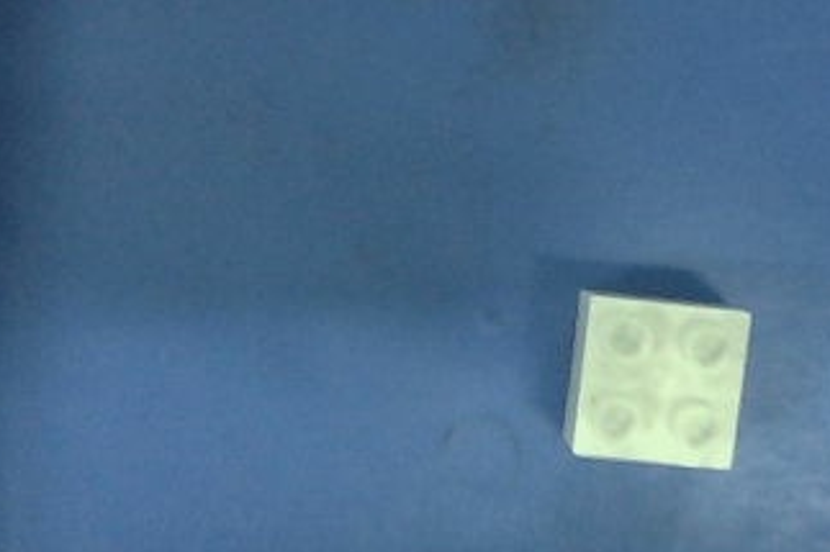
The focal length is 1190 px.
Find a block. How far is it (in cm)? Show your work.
Position in the image: (656, 376)
Edges: (570, 372), (741, 392)
Span in pixels = √((741 - 570)² + (392 - 372)²) = 172 px
True span ≈ 3.4 cm
Depth = focal length × true span / span in pixels = 1190 × 3.4 / 172 = 23.5 cm
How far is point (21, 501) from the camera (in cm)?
24.5
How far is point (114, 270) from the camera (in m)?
0.243
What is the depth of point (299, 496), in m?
0.249
